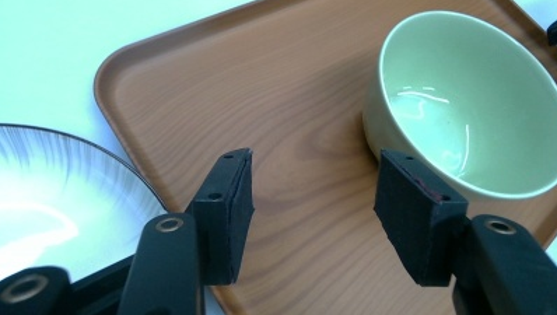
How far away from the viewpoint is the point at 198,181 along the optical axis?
0.18 meters

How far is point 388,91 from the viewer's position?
22.5 centimetres

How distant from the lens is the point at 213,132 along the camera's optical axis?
7.79 inches

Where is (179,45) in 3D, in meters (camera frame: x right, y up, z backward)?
(-0.070, 0.079, -0.216)

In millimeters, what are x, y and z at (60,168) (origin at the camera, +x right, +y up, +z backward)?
(-113, -6, -159)

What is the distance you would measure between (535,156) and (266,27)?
20.4 centimetres

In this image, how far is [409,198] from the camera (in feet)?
0.27

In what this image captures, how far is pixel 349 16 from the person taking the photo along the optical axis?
264 millimetres

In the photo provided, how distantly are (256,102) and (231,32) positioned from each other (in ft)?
0.21

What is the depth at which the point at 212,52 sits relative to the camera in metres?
0.22

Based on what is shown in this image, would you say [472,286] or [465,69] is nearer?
[472,286]

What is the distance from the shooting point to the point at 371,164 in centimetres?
21.2

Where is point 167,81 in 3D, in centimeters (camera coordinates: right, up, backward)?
(-7.4, 5.1, -20.5)

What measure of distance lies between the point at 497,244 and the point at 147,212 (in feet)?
0.48

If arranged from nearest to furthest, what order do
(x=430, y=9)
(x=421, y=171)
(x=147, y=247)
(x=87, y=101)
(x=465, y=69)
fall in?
1. (x=147, y=247)
2. (x=421, y=171)
3. (x=87, y=101)
4. (x=465, y=69)
5. (x=430, y=9)

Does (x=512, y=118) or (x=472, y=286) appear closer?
(x=472, y=286)

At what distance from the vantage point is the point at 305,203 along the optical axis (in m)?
0.19

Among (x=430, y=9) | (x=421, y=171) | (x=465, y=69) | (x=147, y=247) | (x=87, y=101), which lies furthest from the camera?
(x=430, y=9)

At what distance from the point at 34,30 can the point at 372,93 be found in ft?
0.72

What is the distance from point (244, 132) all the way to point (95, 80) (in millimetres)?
93

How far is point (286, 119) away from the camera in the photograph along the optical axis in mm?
212

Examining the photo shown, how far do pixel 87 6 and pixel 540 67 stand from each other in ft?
1.00

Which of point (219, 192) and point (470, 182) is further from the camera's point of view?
point (470, 182)
